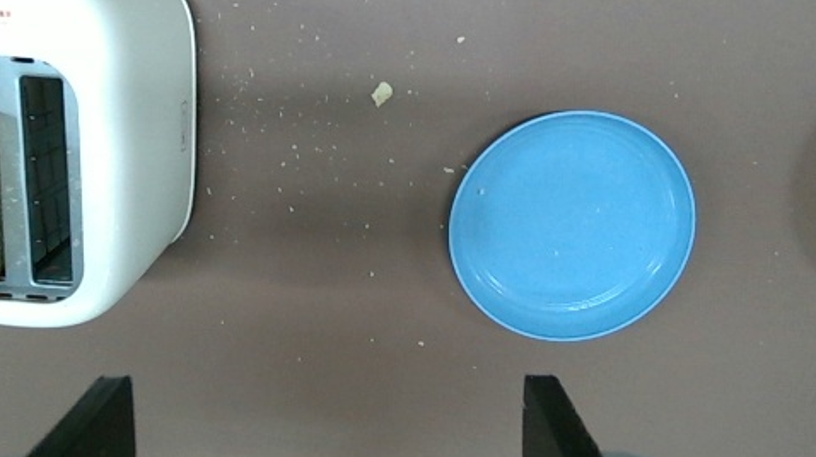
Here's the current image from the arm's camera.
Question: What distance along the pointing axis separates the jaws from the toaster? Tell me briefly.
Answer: Approx. 22.8 centimetres.

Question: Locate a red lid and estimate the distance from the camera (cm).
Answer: No red lid in view, so I can't say.

